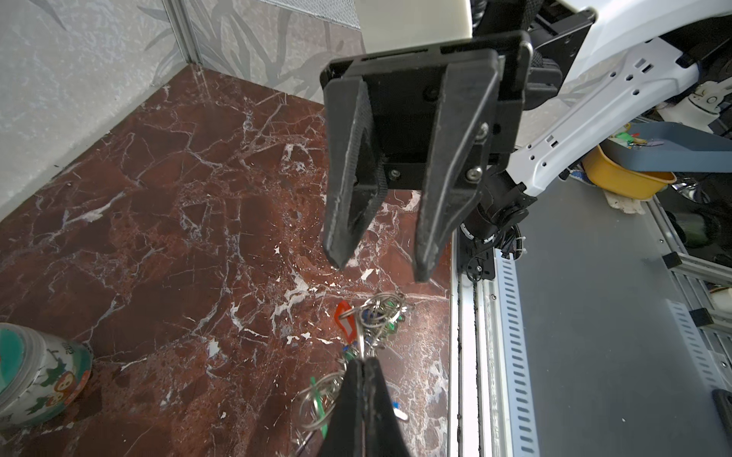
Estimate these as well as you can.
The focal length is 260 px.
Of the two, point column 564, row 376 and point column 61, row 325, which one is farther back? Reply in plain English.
Between point column 61, row 325 and point column 564, row 376, the one that lies farther from the camera is point column 564, row 376.
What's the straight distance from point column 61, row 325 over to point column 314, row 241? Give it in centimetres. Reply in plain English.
Point column 61, row 325 and point column 314, row 241 sit about 34 centimetres from each other.
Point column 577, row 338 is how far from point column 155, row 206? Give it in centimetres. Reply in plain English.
Going straight from point column 155, row 206 to point column 577, row 338 covers 76 centimetres.
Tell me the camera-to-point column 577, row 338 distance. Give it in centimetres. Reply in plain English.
Point column 577, row 338 sits 45 centimetres from the camera.
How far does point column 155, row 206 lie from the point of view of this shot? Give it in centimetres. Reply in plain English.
The camera sees point column 155, row 206 at a depth of 44 centimetres.
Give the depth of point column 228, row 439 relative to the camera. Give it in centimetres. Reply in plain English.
From where the picture was taken, point column 228, row 439 is about 31 centimetres away.
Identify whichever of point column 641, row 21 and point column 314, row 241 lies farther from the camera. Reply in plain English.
Measured from the camera, the farther of point column 641, row 21 and point column 314, row 241 is point column 314, row 241.
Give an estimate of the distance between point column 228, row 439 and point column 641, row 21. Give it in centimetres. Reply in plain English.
Measured point to point, point column 228, row 439 and point column 641, row 21 are 56 centimetres apart.
